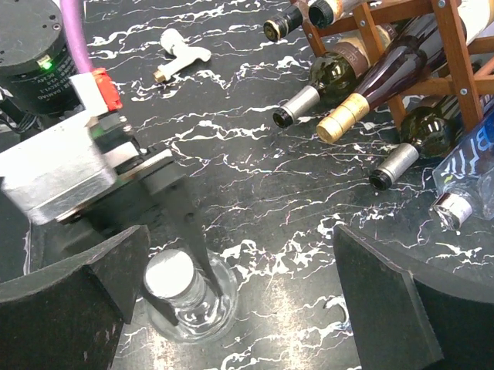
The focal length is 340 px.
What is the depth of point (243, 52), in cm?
61.8
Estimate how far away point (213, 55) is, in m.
0.62
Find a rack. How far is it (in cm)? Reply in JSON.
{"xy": [468, 84], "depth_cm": 37.7}
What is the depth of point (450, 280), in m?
0.08
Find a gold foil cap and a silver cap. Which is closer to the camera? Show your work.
Gold foil cap: pixel (352, 109), depth ≈ 38.6 cm
Silver cap: pixel (450, 210), depth ≈ 33.3 cm
Comparison: 33.3 < 38.6
Answer: silver cap
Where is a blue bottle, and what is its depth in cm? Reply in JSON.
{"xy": [488, 169], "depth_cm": 32.9}
